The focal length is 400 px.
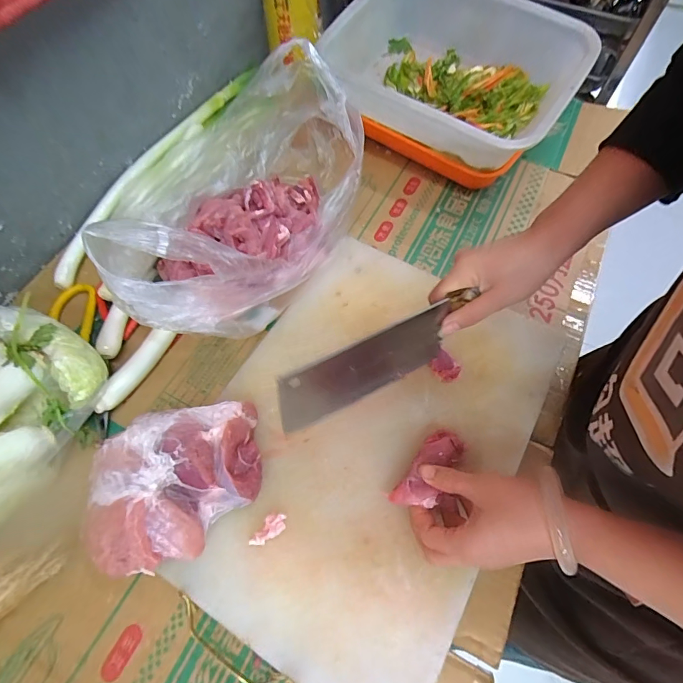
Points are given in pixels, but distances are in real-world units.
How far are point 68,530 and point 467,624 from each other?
1.228 ft

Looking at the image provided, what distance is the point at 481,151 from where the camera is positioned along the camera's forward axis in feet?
1.774

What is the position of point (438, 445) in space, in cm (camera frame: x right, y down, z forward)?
(9.3, 10.0, 38.6)

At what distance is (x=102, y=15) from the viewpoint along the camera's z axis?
0.423 m

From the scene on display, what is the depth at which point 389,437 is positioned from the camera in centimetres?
42.4

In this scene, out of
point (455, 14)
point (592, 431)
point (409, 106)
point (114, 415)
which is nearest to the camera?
point (592, 431)

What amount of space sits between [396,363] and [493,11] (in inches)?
23.77

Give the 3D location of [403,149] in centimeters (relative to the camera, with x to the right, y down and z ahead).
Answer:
(10.1, -31.1, 64.8)

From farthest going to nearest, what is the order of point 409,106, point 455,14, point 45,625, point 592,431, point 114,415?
point 455,14
point 409,106
point 114,415
point 45,625
point 592,431

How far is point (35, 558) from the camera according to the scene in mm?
356

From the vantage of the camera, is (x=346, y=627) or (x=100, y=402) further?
(x=100, y=402)

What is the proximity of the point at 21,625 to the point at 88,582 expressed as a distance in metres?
0.060

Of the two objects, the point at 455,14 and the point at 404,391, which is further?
the point at 455,14

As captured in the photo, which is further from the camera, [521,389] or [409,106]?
[409,106]

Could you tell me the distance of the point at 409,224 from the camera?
589 mm

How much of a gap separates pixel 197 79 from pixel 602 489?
29.33 inches

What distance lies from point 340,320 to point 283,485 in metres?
0.201

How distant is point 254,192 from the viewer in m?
0.485

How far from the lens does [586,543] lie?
27.2 centimetres

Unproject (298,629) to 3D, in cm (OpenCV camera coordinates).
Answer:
(-3.7, 24.7, 34.7)

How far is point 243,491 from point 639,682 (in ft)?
1.320

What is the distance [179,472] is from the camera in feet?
1.218

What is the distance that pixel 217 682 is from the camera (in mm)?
344
